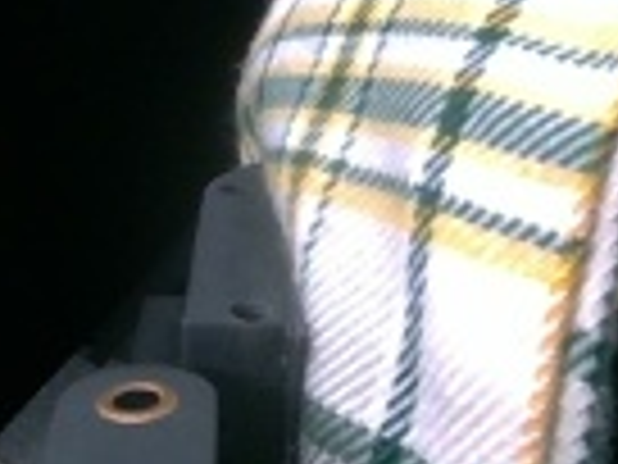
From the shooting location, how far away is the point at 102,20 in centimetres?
127.7

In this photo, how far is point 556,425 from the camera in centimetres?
6.9

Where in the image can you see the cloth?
[488, 197]

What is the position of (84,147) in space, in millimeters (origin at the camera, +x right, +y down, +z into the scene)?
(-301, -113, 1303)

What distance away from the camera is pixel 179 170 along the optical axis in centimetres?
143.4

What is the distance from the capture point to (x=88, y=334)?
1.392 metres

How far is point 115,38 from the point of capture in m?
1.300

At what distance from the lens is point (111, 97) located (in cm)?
131.6

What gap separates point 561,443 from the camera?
2.71 inches

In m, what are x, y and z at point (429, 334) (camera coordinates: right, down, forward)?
(0.009, 0.008, 0.074)

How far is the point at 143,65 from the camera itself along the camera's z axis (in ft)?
4.389
